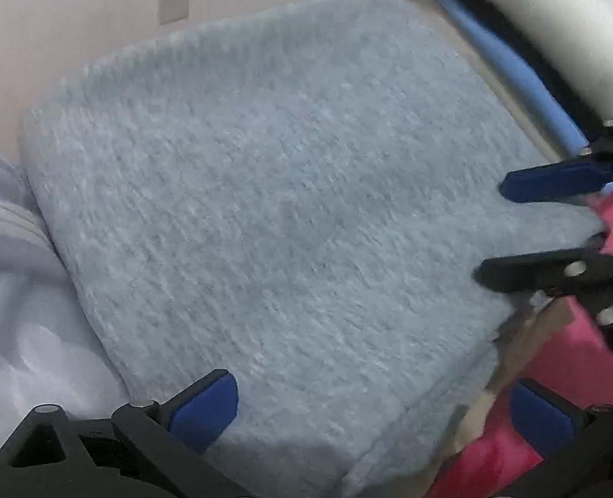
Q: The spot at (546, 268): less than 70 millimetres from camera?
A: no
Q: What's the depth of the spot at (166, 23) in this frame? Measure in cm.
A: 100.9 centimetres
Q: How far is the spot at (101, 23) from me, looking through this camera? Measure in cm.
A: 89.0 centimetres
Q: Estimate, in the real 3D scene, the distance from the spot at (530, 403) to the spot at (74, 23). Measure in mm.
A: 1116 millimetres
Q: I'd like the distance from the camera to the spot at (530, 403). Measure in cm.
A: 10.9 centimetres
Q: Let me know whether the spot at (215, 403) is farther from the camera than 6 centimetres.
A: yes
